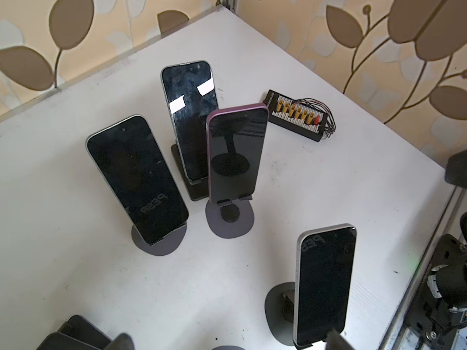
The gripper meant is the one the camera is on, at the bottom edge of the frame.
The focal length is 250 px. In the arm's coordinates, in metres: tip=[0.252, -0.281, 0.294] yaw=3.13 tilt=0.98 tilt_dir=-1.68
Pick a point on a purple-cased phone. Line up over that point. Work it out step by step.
Purple-cased phone: at (235, 125)
Spot straight below the gripper: (200, 349)
Offset right in the picture ≈ 0.019 m
Offset up in the picture ≈ 0.203 m
Picture right, in the arm's axes = (cos(yaw), sin(yaw)) = (cos(3.13), sin(3.13)) = (-1.000, 0.012)
Picture up, in the arm's axes = (-sin(yaw), cos(yaw)) = (-0.012, -1.000)
Move = offset right * picture right + offset up * picture up = 0.019 * (-1.000, 0.012) + 0.203 * (-0.012, -1.000) = (-0.021, -0.203) m
Target = tip + move = (0.252, -0.281) + (-0.021, -0.203) = (0.231, -0.484) m
Distance to move = sqrt((-0.021)^2 + (-0.203)^2) = 0.204 m
Lined up before moving (within 0.02 m)? 0.204 >= 0.02, so no
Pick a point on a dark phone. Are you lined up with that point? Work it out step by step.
Dark phone: at (122, 148)
Spot straight below the gripper: (200, 349)
Offset right in the picture ≈ -0.105 m
Offset up in the picture ≈ 0.185 m
Picture right, in the arm's axes = (cos(yaw), sin(yaw)) = (cos(3.13), sin(3.13)) = (-1.000, 0.012)
Picture up, in the arm's axes = (-sin(yaw), cos(yaw)) = (-0.012, -1.000)
Move = offset right * picture right + offset up * picture up = -0.105 * (-1.000, 0.012) + 0.185 * (-0.012, -1.000) = (0.103, -0.186) m
Target = tip + move = (0.252, -0.281) + (0.103, -0.186) = (0.355, -0.467) m
Distance to move = sqrt(0.103^2 + (-0.186)^2) = 0.213 m
Lined up (within 0.02 m)? 0.213 >= 0.02, so no
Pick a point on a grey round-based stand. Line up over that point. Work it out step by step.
Grey round-based stand: at (230, 220)
Spot straight below the gripper: (200, 349)
Offset right in the picture ≈ 0.039 m
Offset up in the picture ≈ 0.180 m
Picture right, in the arm's axes = (cos(yaw), sin(yaw)) = (cos(3.13), sin(3.13)) = (-1.000, 0.012)
Picture up, in the arm's axes = (-sin(yaw), cos(yaw)) = (-0.012, -1.000)
Move = offset right * picture right + offset up * picture up = 0.039 * (-1.000, 0.012) + 0.180 * (-0.012, -1.000) = (-0.041, -0.180) m
Target = tip + move = (0.252, -0.281) + (-0.041, -0.180) = (0.211, -0.461) m
Distance to move = sqrt((-0.041)^2 + (-0.180)^2) = 0.185 m
Lined up before moving (within 0.02 m)? 0.185 >= 0.02, so no
